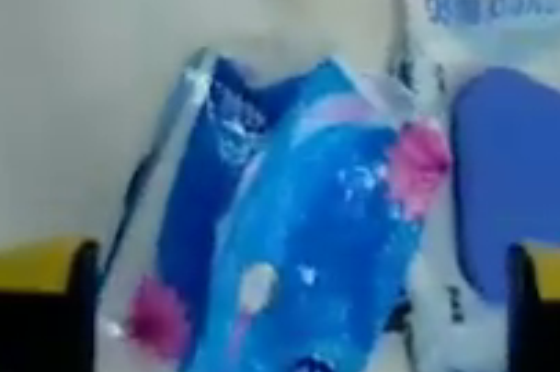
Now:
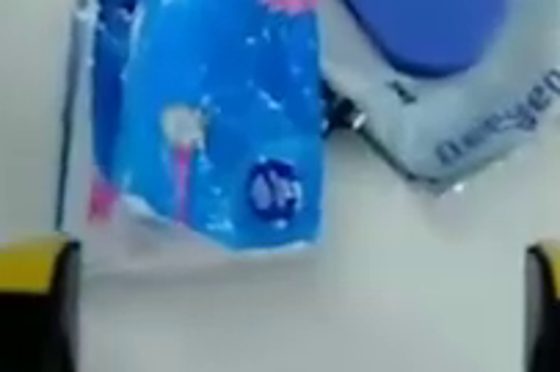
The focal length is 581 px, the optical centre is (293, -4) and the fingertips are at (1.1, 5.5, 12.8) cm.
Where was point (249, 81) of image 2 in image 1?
[334, 270]
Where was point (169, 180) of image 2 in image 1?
[228, 342]
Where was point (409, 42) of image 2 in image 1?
[487, 261]
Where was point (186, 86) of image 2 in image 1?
[276, 248]
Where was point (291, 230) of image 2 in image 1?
out of view
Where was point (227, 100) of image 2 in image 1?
[307, 279]
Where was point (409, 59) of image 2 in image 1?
[478, 278]
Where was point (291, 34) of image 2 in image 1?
[395, 241]
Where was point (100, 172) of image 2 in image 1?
[162, 283]
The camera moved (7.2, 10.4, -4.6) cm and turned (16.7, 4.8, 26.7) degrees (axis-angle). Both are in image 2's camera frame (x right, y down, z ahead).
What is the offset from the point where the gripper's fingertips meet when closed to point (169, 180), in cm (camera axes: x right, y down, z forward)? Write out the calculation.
Match in image 1: (228, 342)
Lens distortion: too large to triangulate
Depth ≈ 17.1 cm
Right of the camera ≈ -3.9 cm
Down from the camera ≈ 5.7 cm
Offset = (right, down, depth) - fingertips = (-3.9, 5.7, 17.1) - (1.1, 5.5, 12.8) = (-5.0, 0.2, 4.3) cm
Between the fingers? no
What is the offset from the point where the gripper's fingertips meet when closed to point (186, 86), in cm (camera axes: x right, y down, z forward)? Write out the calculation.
Match in image 1: (276, 248)
Lens distortion: significant, but it mostly cancels in the depth
Corrected for the turn = (276, 248) rotated by (-16.7, -4.8, -26.7) degrees = (402, 466)
Shift in y = 466 - 86 = 380 px
Pixels from centre = 466 - (-4) = 470 px
Depth = (focal length · move down - pixels from centre · move ahead) / shift = (581 · 10.4 - 470 · (-4.6)) / 380 = (6042.4 - (-2162)) / 380 = 8204.4 / 380 = 21.6 cm
Right of the camera = (x - centre x) · depth / focal length = (186 - 293) · 21.6 / 581 = -4.0 cm
Down from the camera = (y - centre y) · depth / focal length = (86 - (-4)) · 21.6 / 581 = 3.3 cm
Offset = (right, down, depth) - fingertips = (-4.0, 3.3, 21.6) - (1.1, 5.5, 12.8) = (-5.1, -2.2, 8.8) cm
Between the fingers? no
